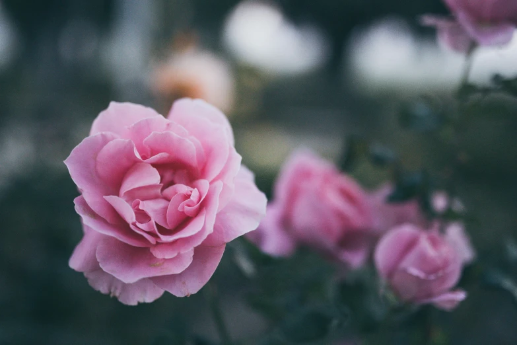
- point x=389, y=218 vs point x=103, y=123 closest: Point x=103, y=123.
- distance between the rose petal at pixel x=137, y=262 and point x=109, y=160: 5 cm.
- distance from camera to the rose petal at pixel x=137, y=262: 30 cm.
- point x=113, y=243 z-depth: 30 cm.
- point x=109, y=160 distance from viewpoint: 31 cm.
